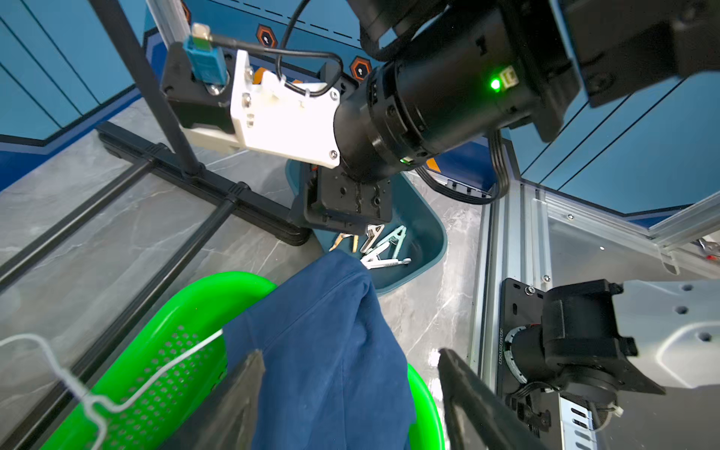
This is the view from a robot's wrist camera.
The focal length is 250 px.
> How far is the navy t-shirt at (323, 350) displaced sideways from the gripper fingers?
25 mm to the left
> Give the along-axis distance from the fingertip plane to the navy t-shirt at (323, 350).
84 mm
